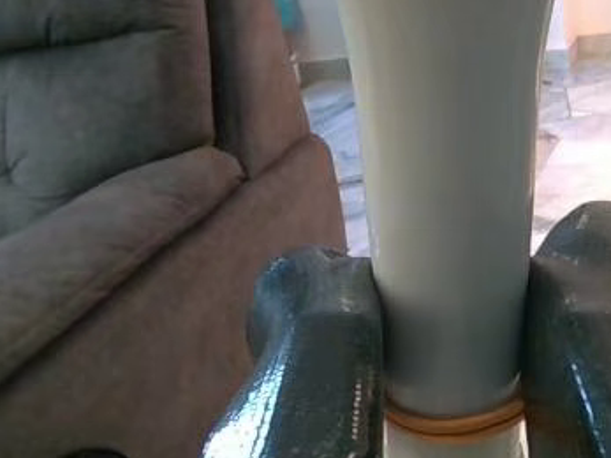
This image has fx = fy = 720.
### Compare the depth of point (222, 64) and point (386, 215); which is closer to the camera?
Point (386, 215).

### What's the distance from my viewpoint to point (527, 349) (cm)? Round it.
8 cm.

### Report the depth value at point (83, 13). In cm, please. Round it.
97 cm.

